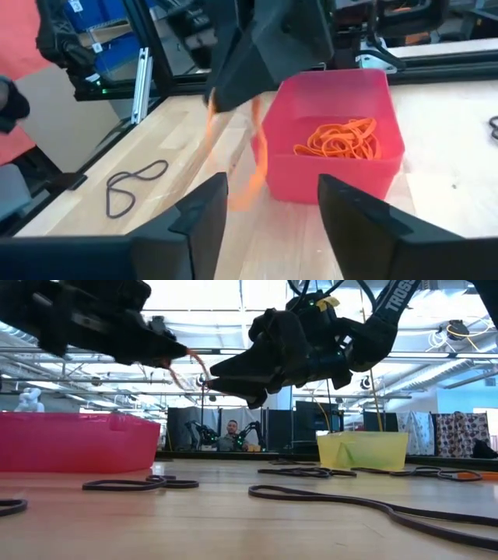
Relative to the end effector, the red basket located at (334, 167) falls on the right.
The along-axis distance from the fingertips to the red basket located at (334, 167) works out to 9 cm.
